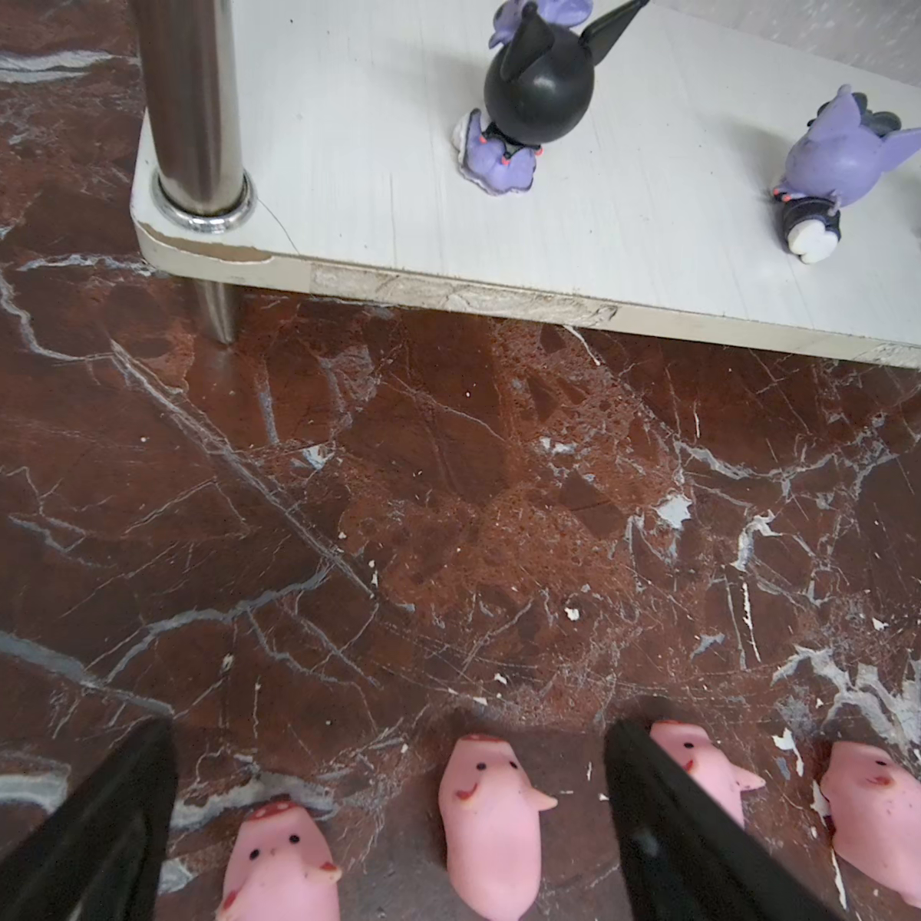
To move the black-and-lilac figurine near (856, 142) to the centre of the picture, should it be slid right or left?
left
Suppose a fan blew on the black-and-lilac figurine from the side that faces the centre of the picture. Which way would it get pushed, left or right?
right
